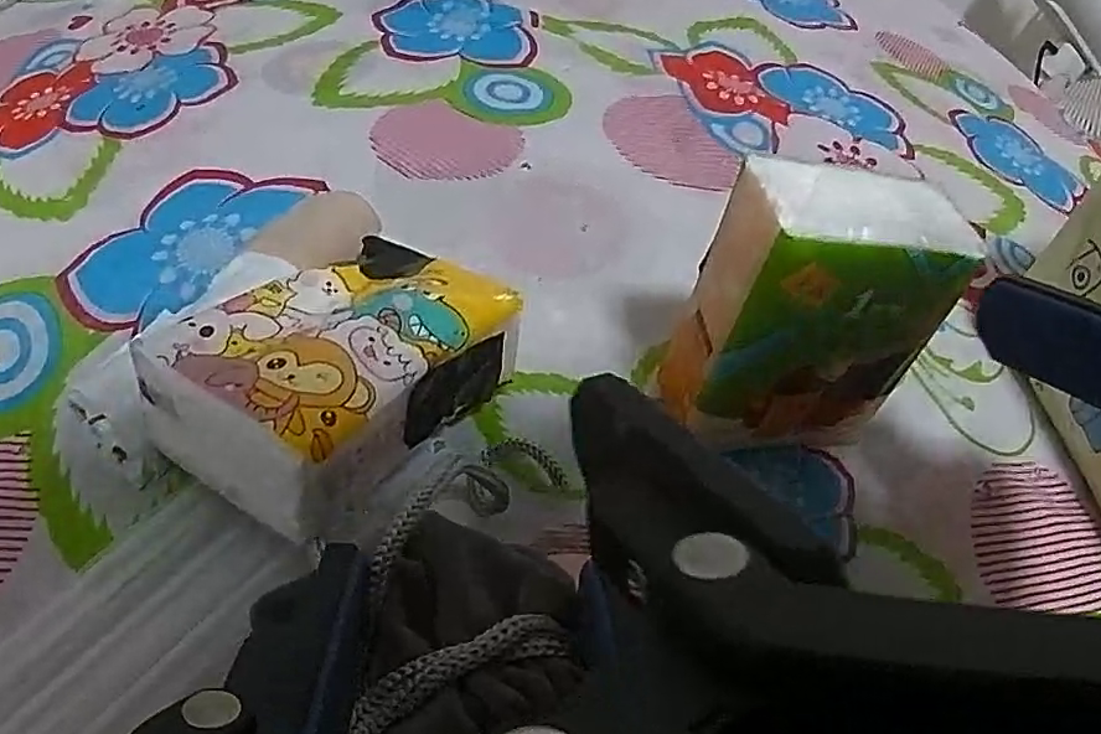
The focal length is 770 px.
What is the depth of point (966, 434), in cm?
19.0
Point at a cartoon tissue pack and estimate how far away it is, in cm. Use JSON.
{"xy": [296, 391], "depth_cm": 13.7}
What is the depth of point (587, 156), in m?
0.26
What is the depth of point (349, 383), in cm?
14.1
